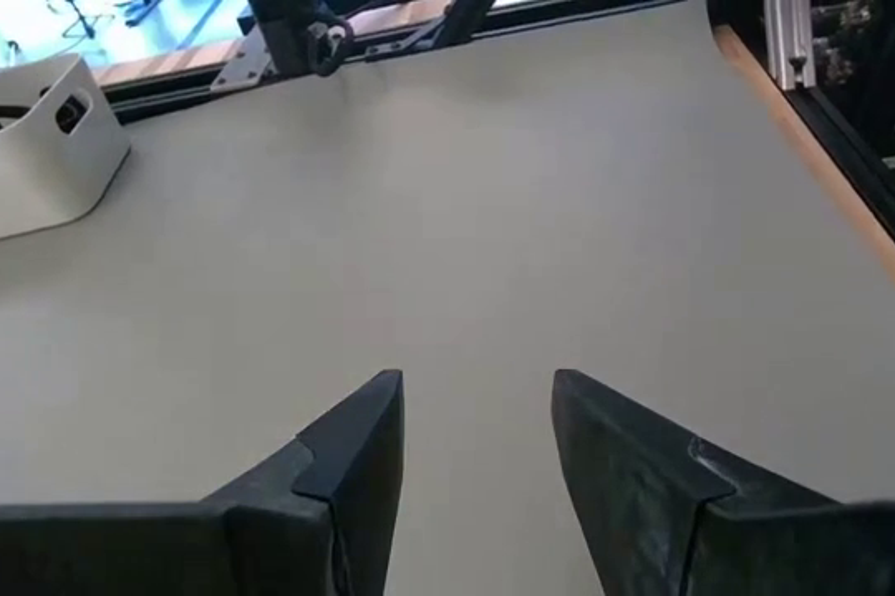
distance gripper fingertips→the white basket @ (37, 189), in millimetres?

419mm.

